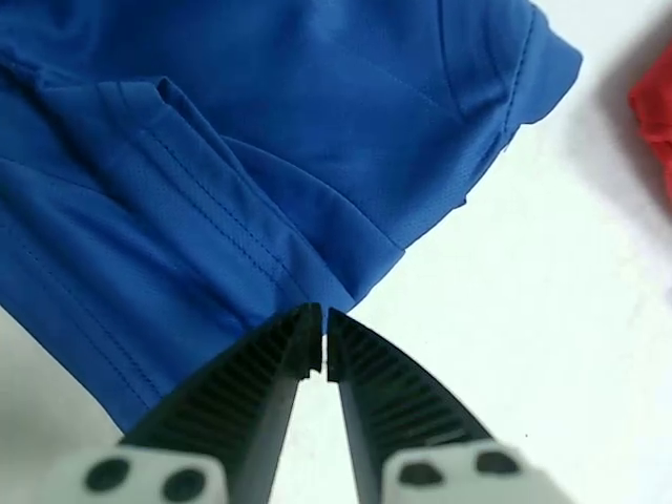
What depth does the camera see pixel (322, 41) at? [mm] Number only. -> 161
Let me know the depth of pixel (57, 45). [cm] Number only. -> 16.3
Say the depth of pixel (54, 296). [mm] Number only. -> 166
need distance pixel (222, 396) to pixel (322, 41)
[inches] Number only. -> 4.8
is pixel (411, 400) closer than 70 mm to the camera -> No.
